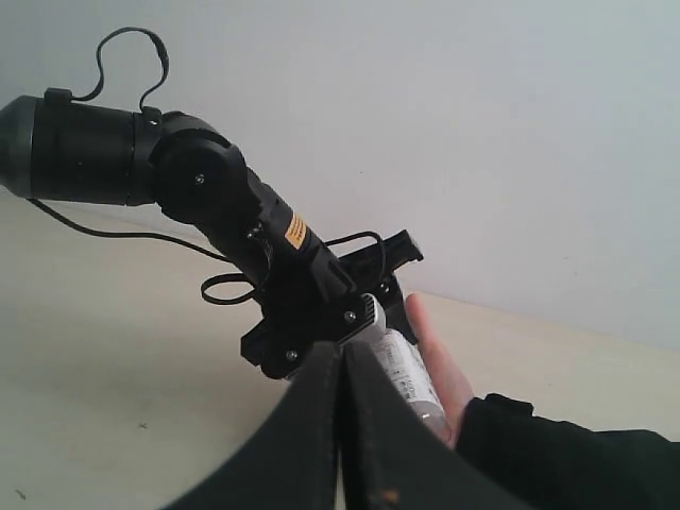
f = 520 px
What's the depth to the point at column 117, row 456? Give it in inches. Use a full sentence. The point at column 117, row 456 appears at a camera distance of 18.2 inches.
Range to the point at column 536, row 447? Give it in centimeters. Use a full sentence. The point at column 536, row 447 sits 31.1 centimeters from the camera.
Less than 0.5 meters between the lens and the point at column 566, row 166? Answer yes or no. No
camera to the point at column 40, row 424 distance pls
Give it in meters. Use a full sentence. From where the picture was taken, the point at column 40, row 424 is about 0.485 meters away.
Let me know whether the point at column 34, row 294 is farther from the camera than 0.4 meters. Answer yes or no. Yes
